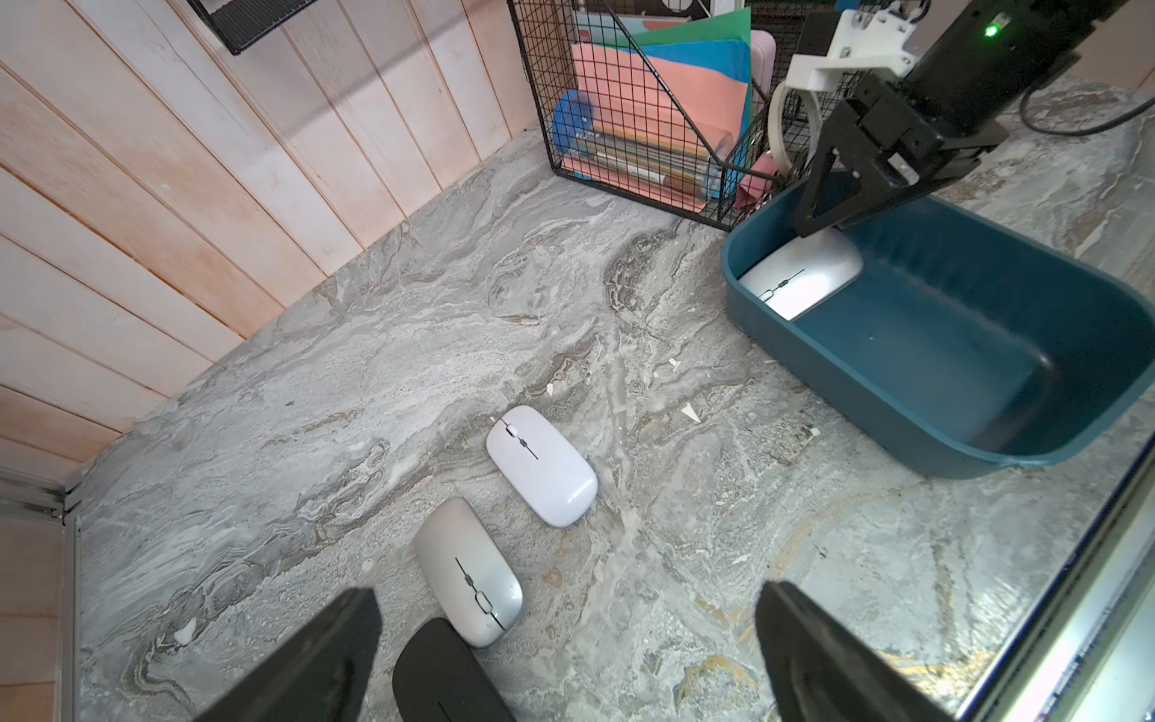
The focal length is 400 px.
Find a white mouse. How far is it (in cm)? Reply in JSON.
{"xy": [542, 466], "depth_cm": 33.0}
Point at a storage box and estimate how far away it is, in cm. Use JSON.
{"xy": [936, 350], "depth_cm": 32.0}
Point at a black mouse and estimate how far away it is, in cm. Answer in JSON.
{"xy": [444, 675], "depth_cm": 28.2}
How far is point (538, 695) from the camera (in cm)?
27.8
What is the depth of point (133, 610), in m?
0.379
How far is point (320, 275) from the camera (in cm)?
57.3
